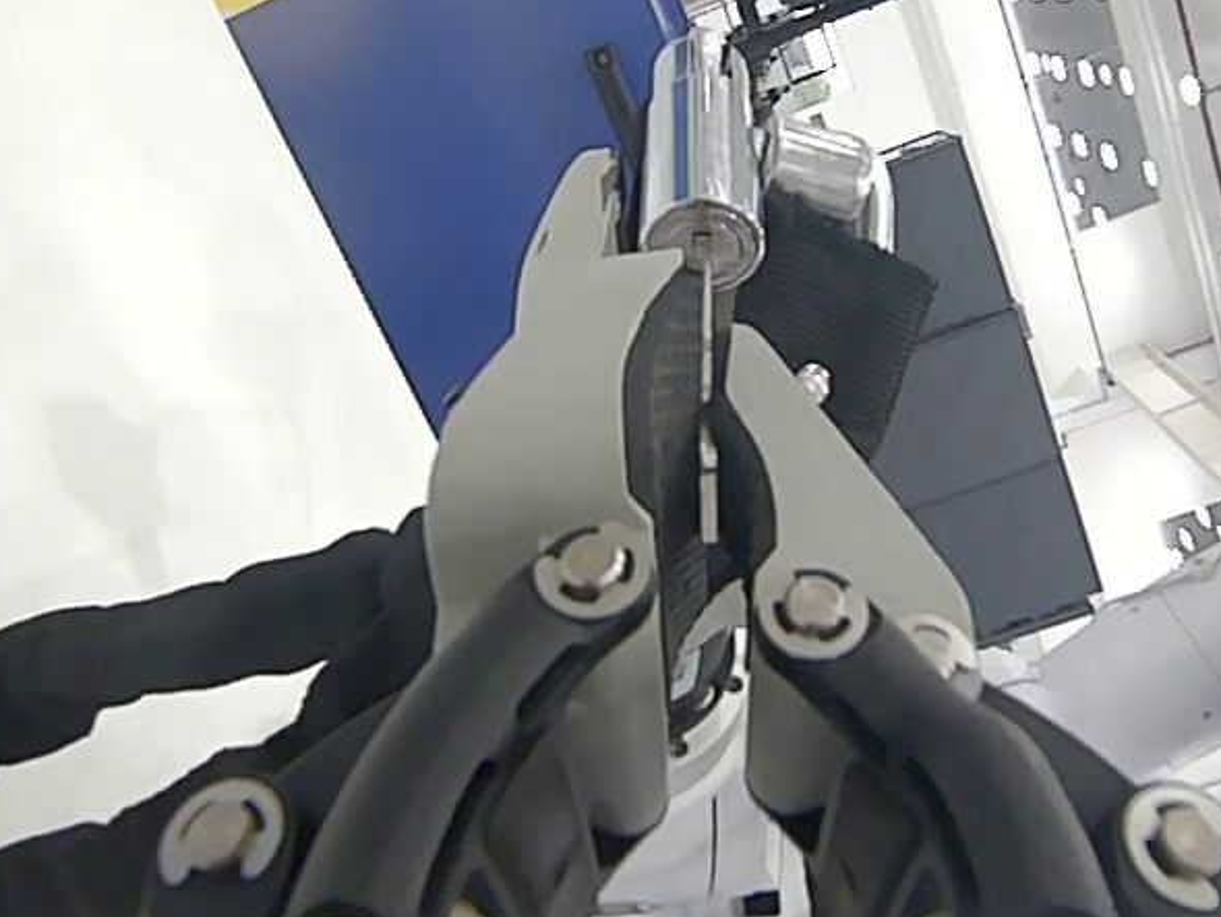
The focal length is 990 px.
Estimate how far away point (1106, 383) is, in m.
7.08
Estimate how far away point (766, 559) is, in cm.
9.5
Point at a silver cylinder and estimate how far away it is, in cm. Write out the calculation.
Pixel: (700, 170)
Edge pixels: (644, 158), (756, 158)
Size in pixels = 756 - 644 = 112 px
Physical size ≈ 1.7 cm
Depth = focal length · physical size / size in pixels = 990 · 1.7 / 112 = 15.0 cm
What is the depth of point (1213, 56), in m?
6.75
